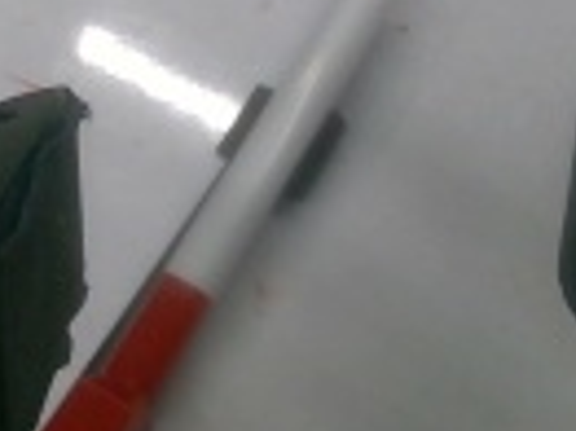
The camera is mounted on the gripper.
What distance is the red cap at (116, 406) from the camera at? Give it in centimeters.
The red cap at (116, 406) sits about 14.7 centimeters away.
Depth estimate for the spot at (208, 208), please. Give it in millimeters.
Its depth is about 164 millimeters.
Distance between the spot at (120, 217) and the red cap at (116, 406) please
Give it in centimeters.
They're about 4.0 centimeters apart.
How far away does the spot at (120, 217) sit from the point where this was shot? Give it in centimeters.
Around 17.4 centimeters.
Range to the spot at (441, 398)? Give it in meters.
Roughly 0.162 meters.
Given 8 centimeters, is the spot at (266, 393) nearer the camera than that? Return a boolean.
False
